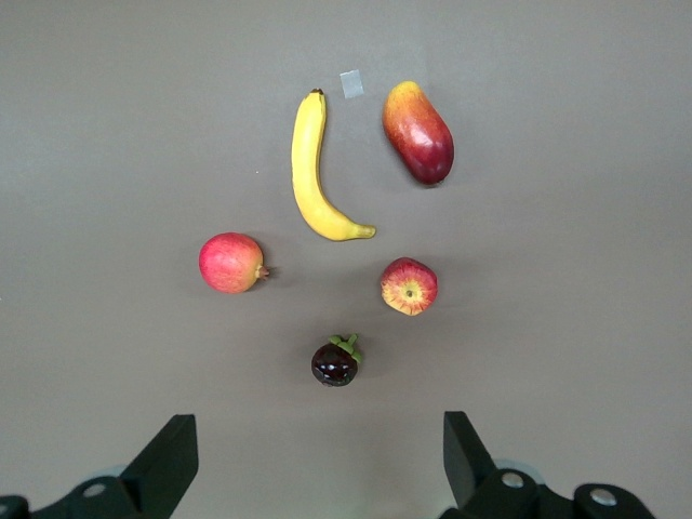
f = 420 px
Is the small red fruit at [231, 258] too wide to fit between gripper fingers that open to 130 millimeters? no
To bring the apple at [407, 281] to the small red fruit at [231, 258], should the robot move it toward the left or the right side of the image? left
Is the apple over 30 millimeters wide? yes
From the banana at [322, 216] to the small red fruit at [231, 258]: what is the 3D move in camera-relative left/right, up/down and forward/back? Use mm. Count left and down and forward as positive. 110, 54, -19
